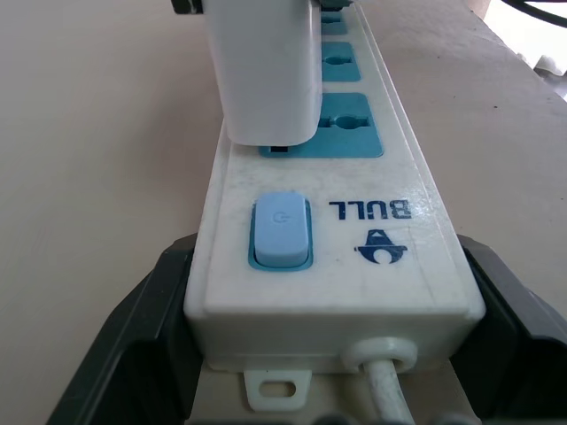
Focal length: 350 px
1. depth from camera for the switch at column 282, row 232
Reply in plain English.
7.3 centimeters or so.
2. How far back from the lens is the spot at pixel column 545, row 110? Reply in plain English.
Around 16.9 centimeters.
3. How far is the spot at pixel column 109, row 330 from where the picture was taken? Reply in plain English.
Looks like 6.1 centimeters.
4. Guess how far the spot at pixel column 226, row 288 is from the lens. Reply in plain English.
I'd estimate 6.7 centimeters.
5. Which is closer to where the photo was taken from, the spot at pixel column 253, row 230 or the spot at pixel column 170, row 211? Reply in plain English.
The spot at pixel column 253, row 230 is nearer.
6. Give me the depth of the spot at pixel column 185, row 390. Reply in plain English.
6.8 centimeters from the camera.
